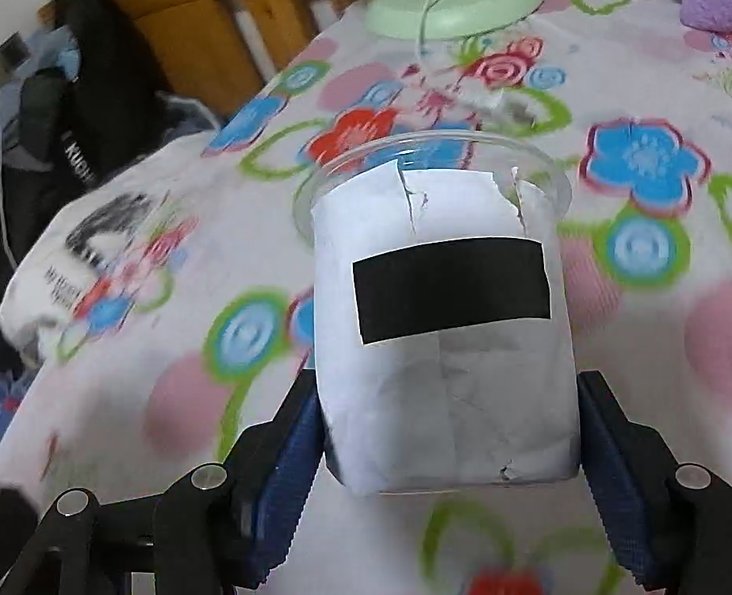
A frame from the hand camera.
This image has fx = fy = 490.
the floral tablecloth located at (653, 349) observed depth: 17.7cm
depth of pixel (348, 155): 30.9cm
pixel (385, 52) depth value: 37.6cm
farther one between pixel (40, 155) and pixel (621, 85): pixel (40, 155)
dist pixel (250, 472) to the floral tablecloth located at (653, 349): 16.8cm
